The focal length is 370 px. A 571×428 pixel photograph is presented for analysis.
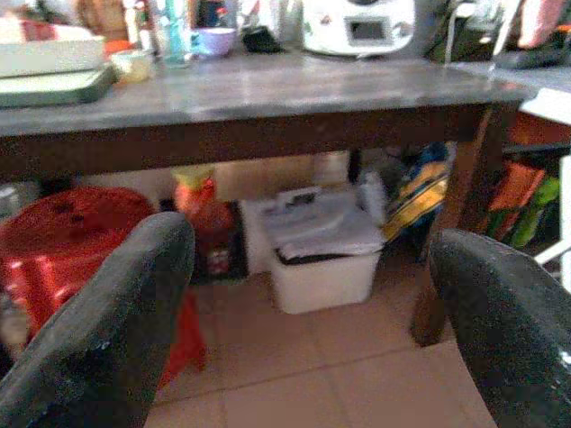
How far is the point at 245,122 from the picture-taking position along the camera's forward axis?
20.53 inches

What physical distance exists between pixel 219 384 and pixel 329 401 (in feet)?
0.909

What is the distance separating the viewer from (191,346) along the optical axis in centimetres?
90.3

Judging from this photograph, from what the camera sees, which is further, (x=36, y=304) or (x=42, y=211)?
(x=42, y=211)

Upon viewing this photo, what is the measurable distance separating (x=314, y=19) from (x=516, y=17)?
0.503 metres

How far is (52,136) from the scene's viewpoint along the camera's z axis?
46.1 cm

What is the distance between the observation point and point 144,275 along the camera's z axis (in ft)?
0.228

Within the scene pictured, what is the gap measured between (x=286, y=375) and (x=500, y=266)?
3.128 feet

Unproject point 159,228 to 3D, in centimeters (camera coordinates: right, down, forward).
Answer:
(-3.0, 0.3, 8.7)

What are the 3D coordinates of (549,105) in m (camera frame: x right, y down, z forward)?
(0.446, -0.183, 0.604)

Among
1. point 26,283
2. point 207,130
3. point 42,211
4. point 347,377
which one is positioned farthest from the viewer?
point 347,377

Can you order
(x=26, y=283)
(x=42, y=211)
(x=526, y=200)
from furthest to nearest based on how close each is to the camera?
(x=526, y=200) > (x=42, y=211) > (x=26, y=283)

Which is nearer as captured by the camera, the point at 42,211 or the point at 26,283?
the point at 26,283

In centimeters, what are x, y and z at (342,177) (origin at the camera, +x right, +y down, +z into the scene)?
(18.8, -11.9, 119.5)

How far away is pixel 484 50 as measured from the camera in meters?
0.957

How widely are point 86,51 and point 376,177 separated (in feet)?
2.942

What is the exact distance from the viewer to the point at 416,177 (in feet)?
3.498

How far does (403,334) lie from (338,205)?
42.0cm

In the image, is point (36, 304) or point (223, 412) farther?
point (223, 412)

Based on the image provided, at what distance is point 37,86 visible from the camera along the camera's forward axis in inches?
20.46

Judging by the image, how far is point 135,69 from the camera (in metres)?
0.640

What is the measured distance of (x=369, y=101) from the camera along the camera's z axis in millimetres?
547

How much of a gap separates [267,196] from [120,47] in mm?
550
